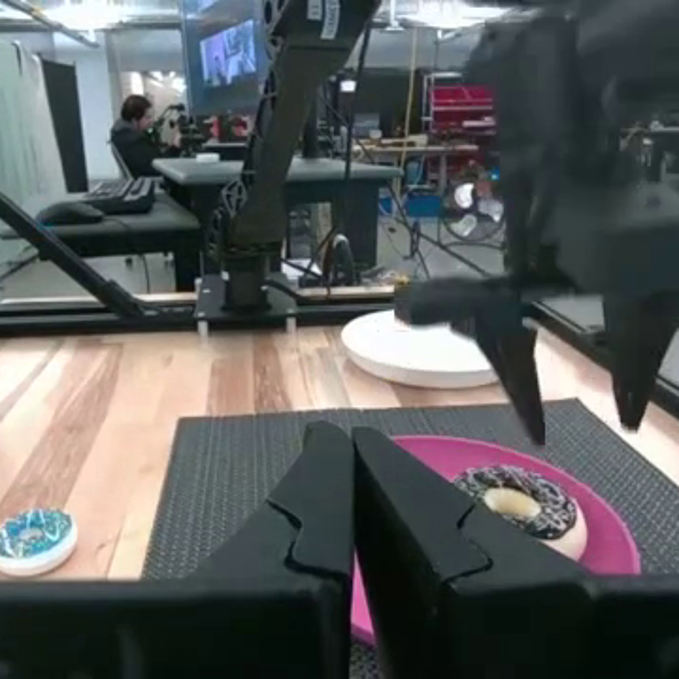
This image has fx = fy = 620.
- Comparing the pink plate at column 449, row 453 with the tiny cream donut at column 521, row 496, which one lies closer to the fingertips of the gripper?
- The tiny cream donut.
- The pink plate at column 449, row 453 is where the tiny blue donut at column 34, row 538 has to end up. Which way does it move, left or right?
- Right.
- do the fingertips undershoot the tiny blue donut at column 34, row 538 when the gripper goes 29 cm forward?
- No.
